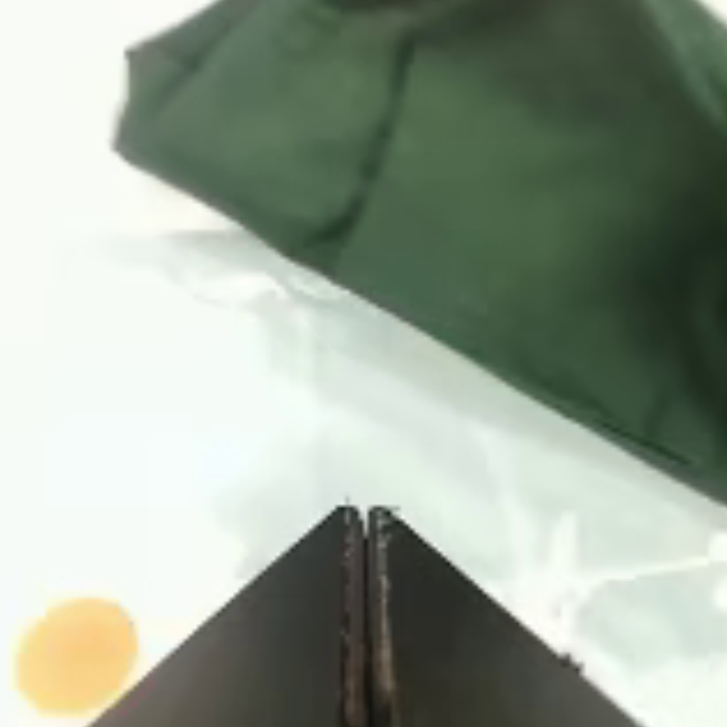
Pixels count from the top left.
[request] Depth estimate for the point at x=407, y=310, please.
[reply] 38.6cm
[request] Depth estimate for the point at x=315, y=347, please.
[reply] 37.0cm
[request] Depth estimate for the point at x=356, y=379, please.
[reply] 37.6cm
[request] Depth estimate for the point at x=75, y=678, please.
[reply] 32.8cm
